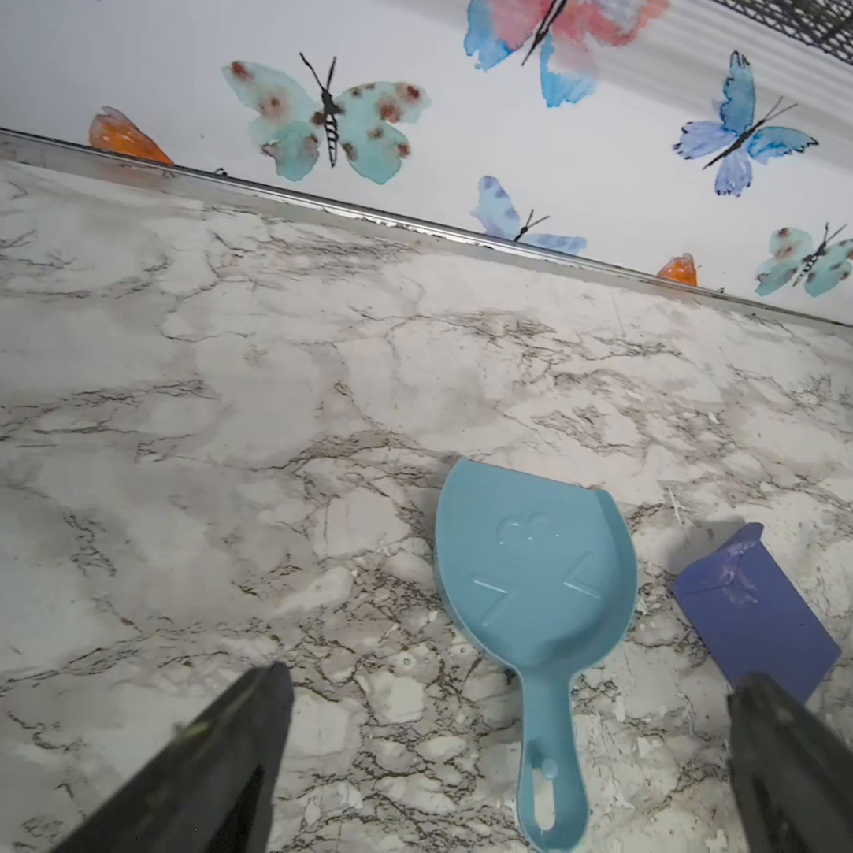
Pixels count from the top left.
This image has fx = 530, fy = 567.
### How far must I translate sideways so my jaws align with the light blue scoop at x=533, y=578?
Right 2.1 cm.

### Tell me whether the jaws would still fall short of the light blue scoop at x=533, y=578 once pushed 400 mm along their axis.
No.

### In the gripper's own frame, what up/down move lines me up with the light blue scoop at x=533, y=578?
Down 17.0 cm.

